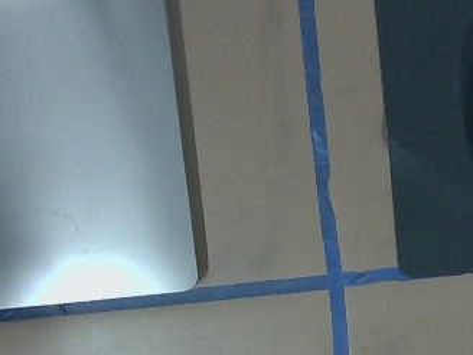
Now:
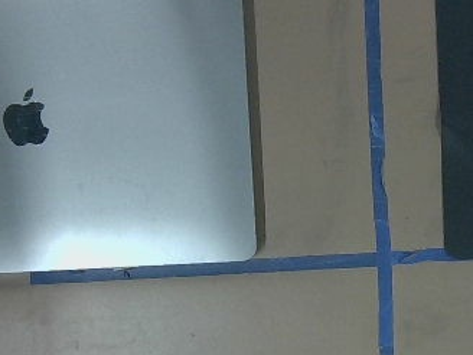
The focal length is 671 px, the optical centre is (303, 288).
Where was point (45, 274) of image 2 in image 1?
out of view
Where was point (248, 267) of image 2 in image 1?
[191, 297]
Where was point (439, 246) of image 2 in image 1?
[392, 265]
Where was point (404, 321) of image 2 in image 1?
[360, 345]
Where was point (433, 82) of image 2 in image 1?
[377, 92]
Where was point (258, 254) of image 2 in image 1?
[201, 283]
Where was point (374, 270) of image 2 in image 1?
[325, 294]
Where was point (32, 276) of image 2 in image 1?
out of view
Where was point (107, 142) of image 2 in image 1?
[32, 171]
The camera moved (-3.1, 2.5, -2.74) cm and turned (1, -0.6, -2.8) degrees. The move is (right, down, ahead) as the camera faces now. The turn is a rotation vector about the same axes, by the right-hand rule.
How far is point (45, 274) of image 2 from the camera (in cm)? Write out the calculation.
In image 1: out of view, so can't triangulate
Depth by eye ≈ 47.5 cm
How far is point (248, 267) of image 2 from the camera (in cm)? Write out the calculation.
In image 1: (191, 297)
Lens distortion: small
Without the rotation = (191, 297) rotated by (-1, 0.6, 2.8) degrees = (198, 303)
Shift in x = 198 − 248 = -50 px
Pixels from centre = 198 − 303 = -105 px
Depth = (focal length × move right − pixels from centre × move ahead) / shift = (671 × (-3.1) − (-105) × (-2.74)) / (-50) = (-2080.1 − 287.7) / (-50) = -2367.8 / (-50) = 47.4 cm
